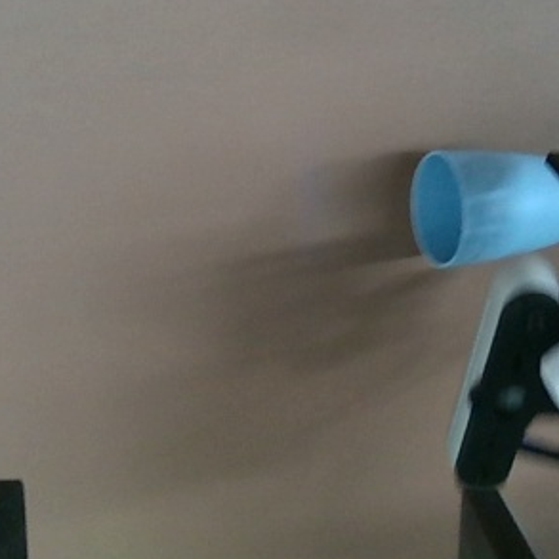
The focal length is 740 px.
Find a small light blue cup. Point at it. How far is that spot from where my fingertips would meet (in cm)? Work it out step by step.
Where the fingertips would meet: pixel (243, 528), depth ≈ 16.4 cm
Small light blue cup: pixel (481, 203), depth ≈ 47.6 cm
Forward = object depth − fingertip depth = 47.6 − 16.4 = 31.2 cm
Right of the fingertips ≈ 13.3 cm
Down from the fingertips ≈ -9.1 cm
Total distance = √(forward² + right² + down²) = √(31.2² + 13.3² + (-9.1)²) = 35.1 cm
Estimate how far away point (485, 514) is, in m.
0.14
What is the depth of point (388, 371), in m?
0.59
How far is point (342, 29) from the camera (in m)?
0.48
